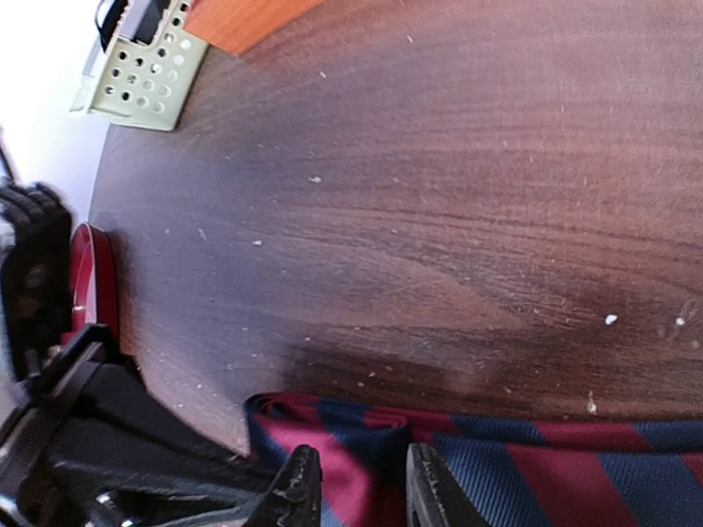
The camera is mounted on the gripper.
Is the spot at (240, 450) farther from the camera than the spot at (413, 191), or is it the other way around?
the spot at (240, 450)

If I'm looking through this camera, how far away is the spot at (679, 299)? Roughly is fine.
8 cm

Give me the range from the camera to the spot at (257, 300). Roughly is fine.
18 cm

